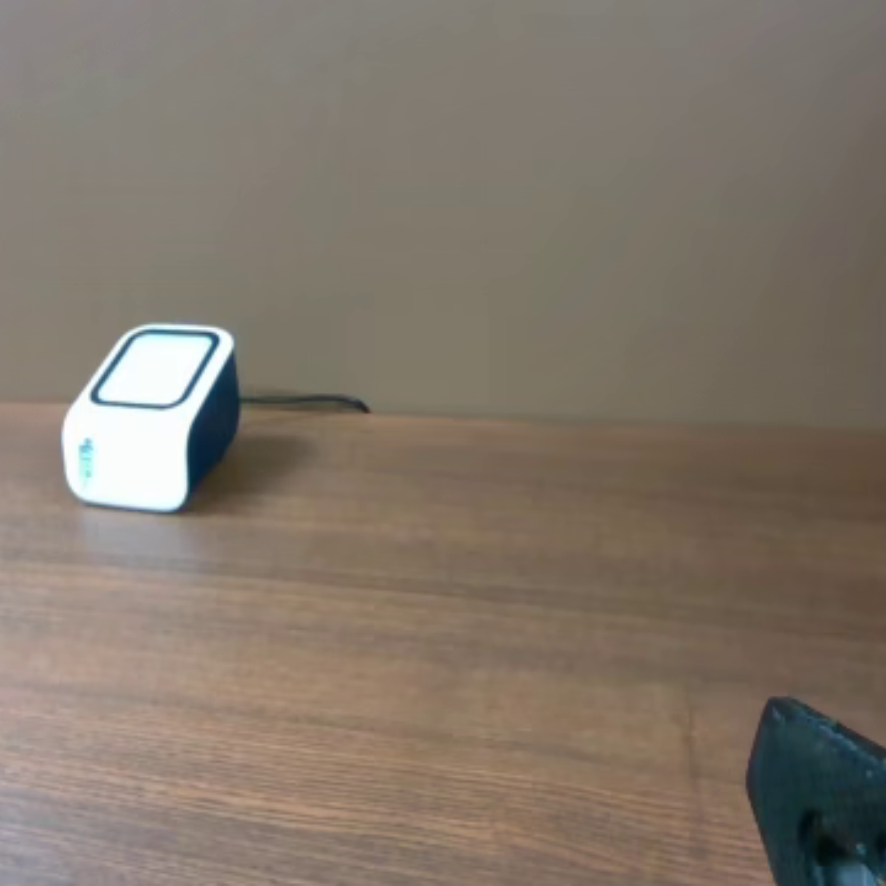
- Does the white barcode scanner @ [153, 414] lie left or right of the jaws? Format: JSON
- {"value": "left"}
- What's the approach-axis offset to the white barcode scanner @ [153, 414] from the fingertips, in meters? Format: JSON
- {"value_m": 0.39}
